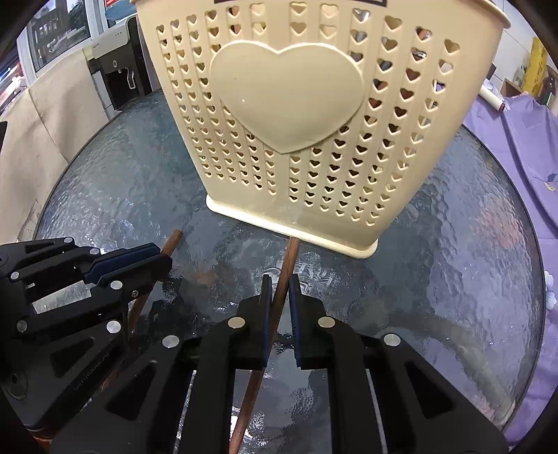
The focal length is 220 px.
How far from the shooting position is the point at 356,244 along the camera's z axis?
136 millimetres

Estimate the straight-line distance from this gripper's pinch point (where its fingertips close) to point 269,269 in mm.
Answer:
15

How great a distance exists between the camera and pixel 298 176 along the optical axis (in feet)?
0.34

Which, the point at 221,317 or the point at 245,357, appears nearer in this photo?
the point at 245,357

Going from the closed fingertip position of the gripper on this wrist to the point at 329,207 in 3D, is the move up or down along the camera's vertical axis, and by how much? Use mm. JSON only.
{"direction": "up", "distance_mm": 46}

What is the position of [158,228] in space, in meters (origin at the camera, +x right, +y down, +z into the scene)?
(-0.099, 0.003, 0.158)

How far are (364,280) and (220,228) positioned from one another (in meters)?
0.11

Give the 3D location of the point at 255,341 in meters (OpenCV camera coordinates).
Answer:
(-0.008, 0.043, 0.071)

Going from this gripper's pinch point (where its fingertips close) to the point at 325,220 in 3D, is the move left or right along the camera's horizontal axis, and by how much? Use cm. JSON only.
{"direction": "right", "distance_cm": 2.6}

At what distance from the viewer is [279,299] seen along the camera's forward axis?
124mm

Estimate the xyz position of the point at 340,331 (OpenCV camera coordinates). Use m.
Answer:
(0.023, 0.040, 0.071)

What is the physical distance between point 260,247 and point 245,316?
0.222 ft

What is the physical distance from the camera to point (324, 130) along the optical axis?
0.07 metres

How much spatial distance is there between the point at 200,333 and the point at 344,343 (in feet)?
0.30

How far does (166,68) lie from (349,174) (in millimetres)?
95

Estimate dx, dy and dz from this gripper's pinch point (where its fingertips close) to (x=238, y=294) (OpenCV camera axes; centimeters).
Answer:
(-2.7, 0.8, 0.1)

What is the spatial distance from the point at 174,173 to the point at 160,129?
11.4 cm

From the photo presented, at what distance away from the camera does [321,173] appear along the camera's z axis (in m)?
0.10

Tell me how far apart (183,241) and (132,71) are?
0.84 metres

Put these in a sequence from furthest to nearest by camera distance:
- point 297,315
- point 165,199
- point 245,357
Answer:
point 165,199
point 297,315
point 245,357

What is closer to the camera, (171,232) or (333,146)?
(333,146)

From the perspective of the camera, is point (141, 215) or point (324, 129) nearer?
point (324, 129)

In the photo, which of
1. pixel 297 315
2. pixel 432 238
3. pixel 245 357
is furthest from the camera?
pixel 432 238

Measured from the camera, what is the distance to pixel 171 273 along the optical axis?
13.7 centimetres

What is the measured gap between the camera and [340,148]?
0.08 metres

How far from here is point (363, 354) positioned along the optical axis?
0.204 ft

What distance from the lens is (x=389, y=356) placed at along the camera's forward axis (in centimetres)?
5.5
